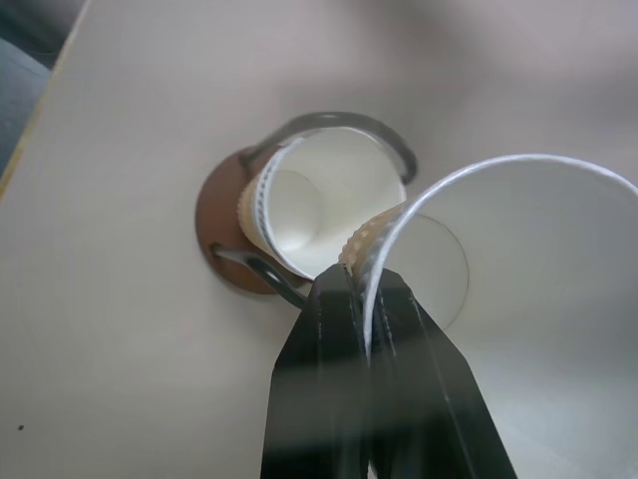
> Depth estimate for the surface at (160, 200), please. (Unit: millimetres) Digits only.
254
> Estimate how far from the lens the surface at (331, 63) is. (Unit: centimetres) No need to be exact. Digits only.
30
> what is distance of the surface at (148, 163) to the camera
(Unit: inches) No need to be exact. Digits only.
10
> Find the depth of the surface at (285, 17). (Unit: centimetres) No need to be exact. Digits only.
28
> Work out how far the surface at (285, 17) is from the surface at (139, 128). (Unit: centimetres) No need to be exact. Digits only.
13
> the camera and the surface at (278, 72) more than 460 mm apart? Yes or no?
no
